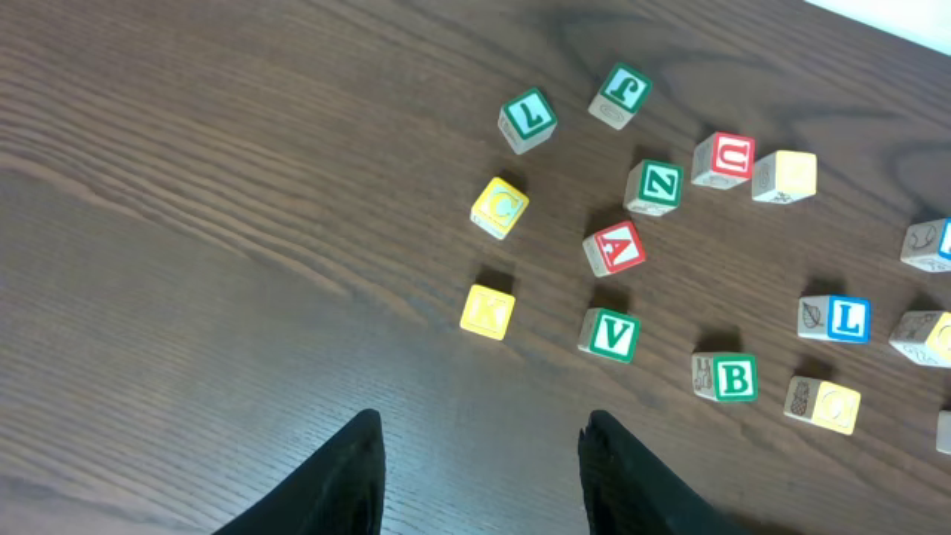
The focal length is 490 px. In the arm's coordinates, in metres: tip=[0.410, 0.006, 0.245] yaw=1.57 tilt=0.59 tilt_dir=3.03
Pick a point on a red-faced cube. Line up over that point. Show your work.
Red-faced cube: at (612, 245)
Where the gripper would land: (450, 361)
Offset right in the image ≈ 0.108 m
Offset up in the image ≈ 0.080 m
Image right, in the arm's axes = (cos(yaw), sin(yaw)) = (cos(1.57), sin(1.57)) = (0.001, 1.000)
Image up, in the arm's axes = (-sin(yaw), cos(yaw)) = (-1.000, 0.001)
Move = offset right · image right + offset up · image up = 0.108 · (0.001, 1.000) + 0.080 · (-1.000, 0.001) = (-0.080, 0.108) m
Target = tip + move = (0.410, 0.006) + (-0.080, 0.108) = (0.330, 0.114) m
Length of the move = √((-0.080)² + 0.108²) = 0.134 m
Lined up before moving (within 0.02 m)? 0.134 ≥ 0.02, so no
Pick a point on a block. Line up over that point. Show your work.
Block: at (526, 116)
Where the gripper would land: (450, 361)
Offset right in the image ≈ 0.049 m
Offset up in the image ≈ 0.170 m
Image right, in the arm's axes = (cos(yaw), sin(yaw)) = (cos(1.57), sin(1.57)) = (0.001, 1.000)
Image up, in the arm's axes = (-sin(yaw), cos(yaw)) = (-1.000, 0.001)
Move = offset right · image right + offset up · image up = 0.049 · (0.001, 1.000) + 0.170 · (-1.000, 0.001) = (-0.170, 0.049) m
Target = tip + move = (0.410, 0.006) + (-0.170, 0.049) = (0.240, 0.055) m
Length of the move = √((-0.170)² + 0.049²) = 0.177 m
Lined up before moving (within 0.02 m)? 0.177 ≥ 0.02, so no
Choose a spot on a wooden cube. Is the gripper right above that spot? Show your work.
Wooden cube: at (823, 403)
Where the gripper would land: (450, 361)
Offset right in the image ≈ 0.253 m
Offset up in the image ≈ -0.026 m
Image right, in the arm's axes = (cos(yaw), sin(yaw)) = (cos(1.57), sin(1.57)) = (0.001, 1.000)
Image up, in the arm's axes = (-sin(yaw), cos(yaw)) = (-1.000, 0.001)
Move = offset right · image right + offset up · image up = 0.253 · (0.001, 1.000) + (-0.026) · (-1.000, 0.001) = (0.026, 0.253) m
Target = tip + move = (0.410, 0.006) + (0.026, 0.253) = (0.436, 0.259) m
Length of the move = √(0.026² + 0.253²) = 0.254 m
Lined up (within 0.02 m)? 0.254 ≥ 0.02, so no
